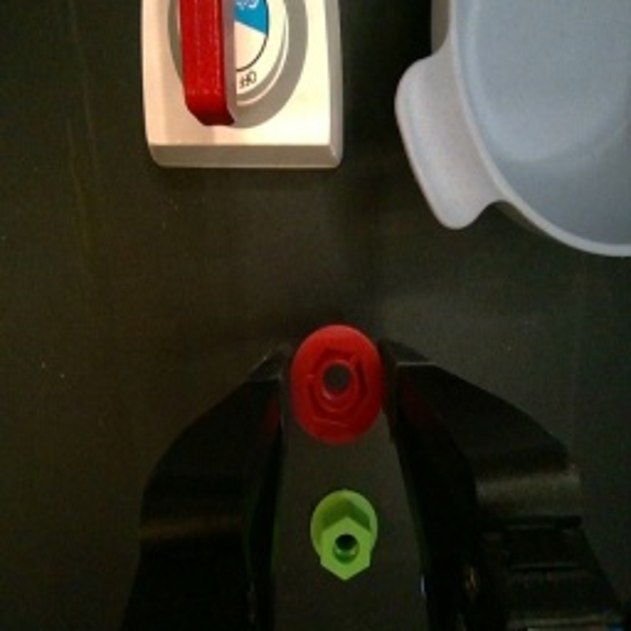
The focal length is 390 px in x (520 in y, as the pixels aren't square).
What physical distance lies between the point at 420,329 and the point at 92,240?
138mm

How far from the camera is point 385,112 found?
151 millimetres

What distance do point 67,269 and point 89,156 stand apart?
0.118ft

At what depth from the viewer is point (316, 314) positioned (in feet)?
0.527

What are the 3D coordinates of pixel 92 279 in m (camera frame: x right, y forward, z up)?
(-0.093, 0.159, 0.010)

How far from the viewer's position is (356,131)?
15.2 centimetres

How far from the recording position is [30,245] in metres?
0.156

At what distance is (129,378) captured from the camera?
0.164m

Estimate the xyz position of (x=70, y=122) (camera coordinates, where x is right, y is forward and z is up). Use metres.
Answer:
(-0.097, 0.151, 0.056)

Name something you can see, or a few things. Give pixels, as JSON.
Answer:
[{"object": "red nut", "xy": [336, 385]}, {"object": "small light-blue bowl", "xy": [528, 124]}, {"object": "green nut", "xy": [341, 531]}]

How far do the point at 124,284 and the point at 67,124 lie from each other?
0.167 ft

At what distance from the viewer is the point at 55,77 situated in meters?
0.148

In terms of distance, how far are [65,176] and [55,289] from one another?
35mm

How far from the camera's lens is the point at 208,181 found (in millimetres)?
154

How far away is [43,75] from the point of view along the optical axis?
0.148 metres
